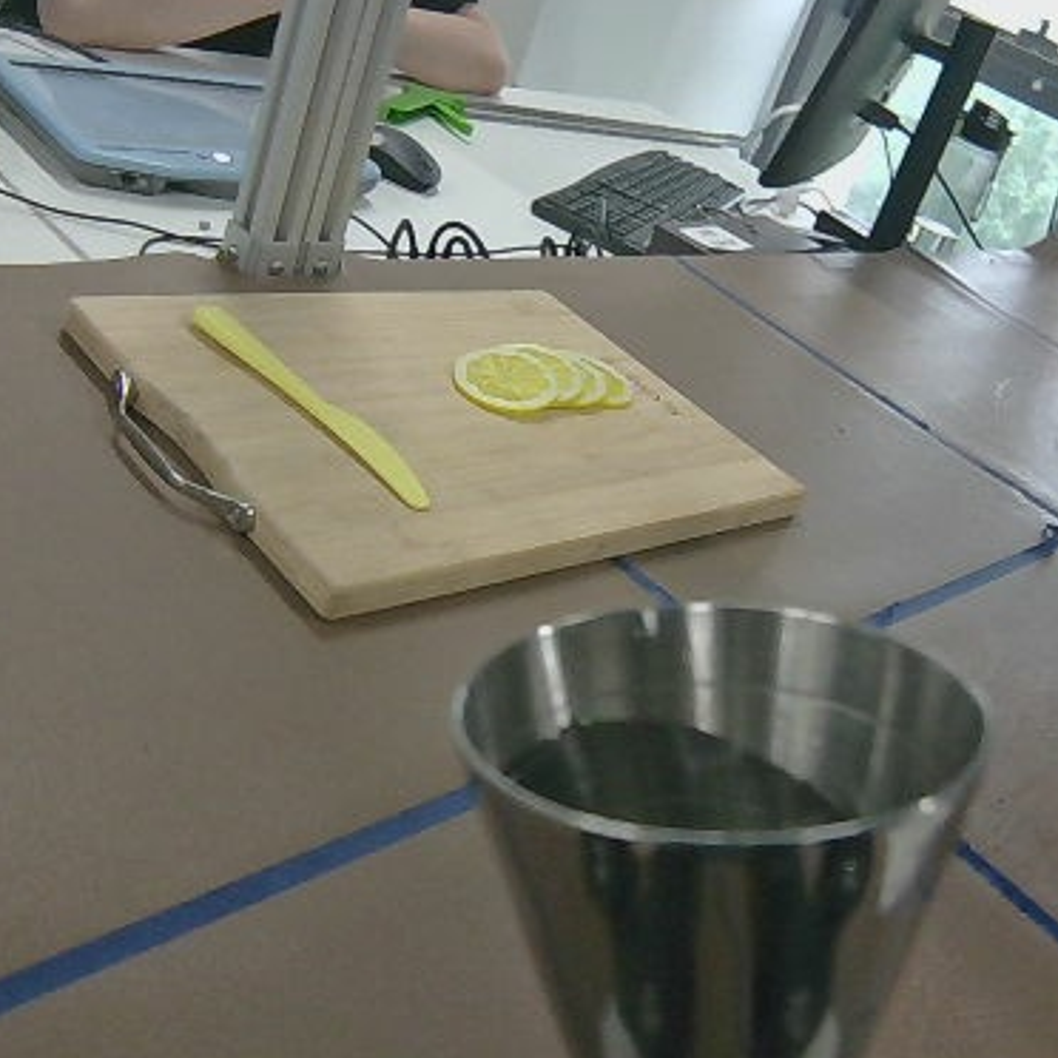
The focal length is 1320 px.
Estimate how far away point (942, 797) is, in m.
0.187
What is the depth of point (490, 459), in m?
0.648
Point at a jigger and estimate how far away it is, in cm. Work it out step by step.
Location: (681, 951)
Edge pixels: (504, 866), (939, 866)
Span in pixels = 939 - 504 = 435 px
Physical span ≈ 6.3 cm
Depth = focal length * physical span / span in pixels = 1320 * 6.3 / 435 = 19.1 cm
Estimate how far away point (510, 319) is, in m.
0.809
